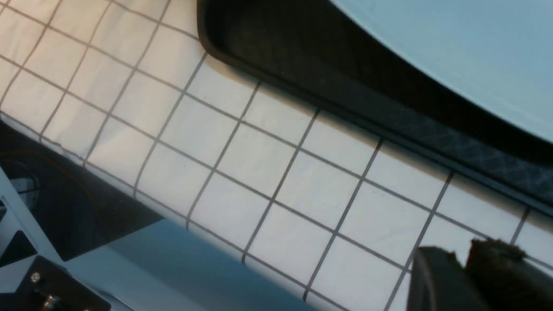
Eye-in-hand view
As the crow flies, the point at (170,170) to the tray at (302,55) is 12.7 cm.
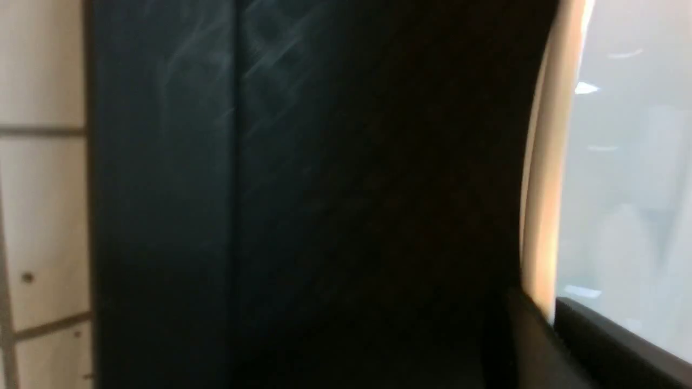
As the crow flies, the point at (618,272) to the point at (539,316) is 16.2 cm.
